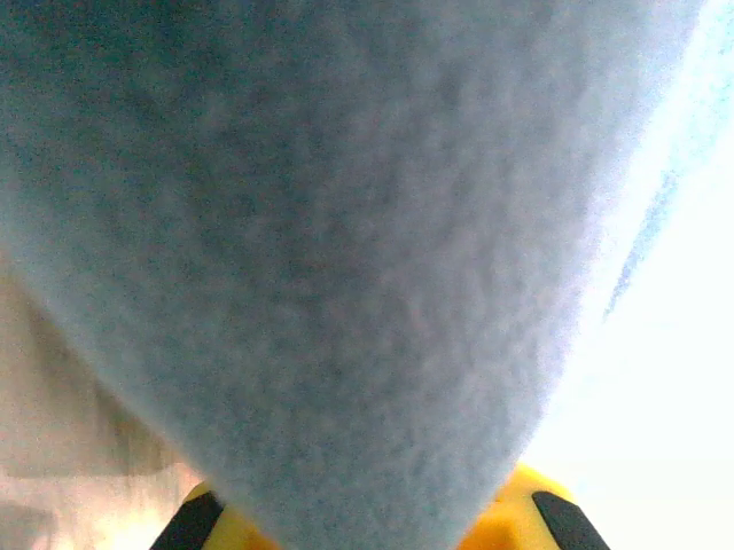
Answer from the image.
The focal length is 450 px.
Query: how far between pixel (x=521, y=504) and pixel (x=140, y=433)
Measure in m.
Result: Roughly 0.055 m
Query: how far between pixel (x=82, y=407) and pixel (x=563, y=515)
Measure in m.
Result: Roughly 0.064 m
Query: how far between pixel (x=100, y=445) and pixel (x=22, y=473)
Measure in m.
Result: Roughly 0.009 m
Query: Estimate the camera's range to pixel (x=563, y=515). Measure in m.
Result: Roughly 0.057 m
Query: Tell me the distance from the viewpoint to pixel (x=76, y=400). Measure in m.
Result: Roughly 0.058 m
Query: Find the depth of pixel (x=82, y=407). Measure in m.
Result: Roughly 0.059 m
